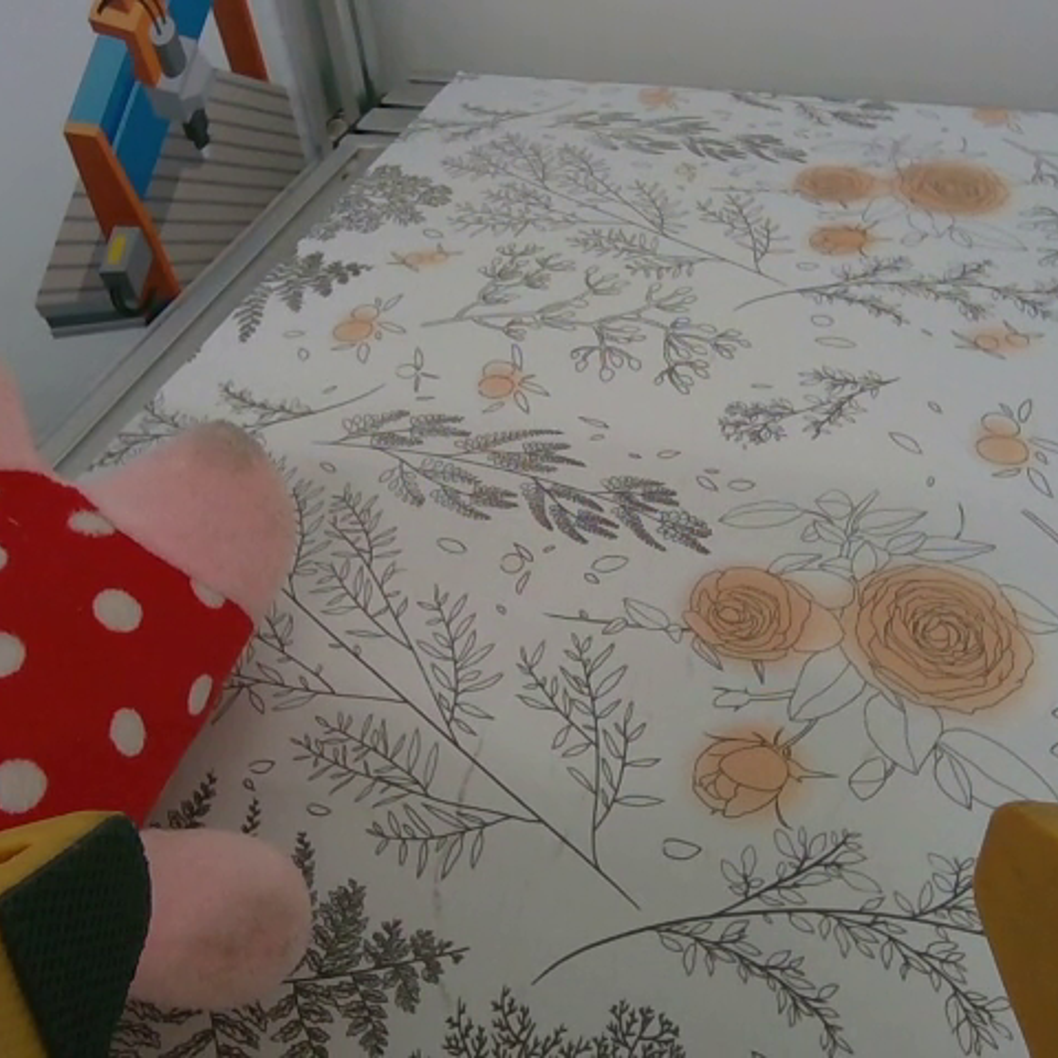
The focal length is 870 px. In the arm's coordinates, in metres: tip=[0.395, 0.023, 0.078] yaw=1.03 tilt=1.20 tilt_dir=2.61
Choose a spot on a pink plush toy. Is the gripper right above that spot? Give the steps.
Pink plush toy: at (31, 664)
Going straight down, the gripper lands at: (578, 1025)
Error right in the picture ≈ -0.083 m
Error up in the picture ≈ 0.039 m
Picture right, in the arm's axes = (cos(yaw), sin(yaw)) = (cos(1.03), sin(1.03)) = (0.515, 0.857)
Picture up, in the arm's axes = (-sin(yaw), cos(yaw)) = (-0.857, 0.515)
Move = error right * picture right + error up * picture up = -0.083 * (0.515, 0.857) + 0.039 * (-0.857, 0.515) = (-0.076, -0.051) m
New position = tip + move = (0.395, 0.023) + (-0.076, -0.051) = (0.319, -0.028) m
Length of the move = sqrt((-0.076)^2 + (-0.051)^2) = 0.092 m
Lined up (within 0.02 m)? 0.092 >= 0.02, so no
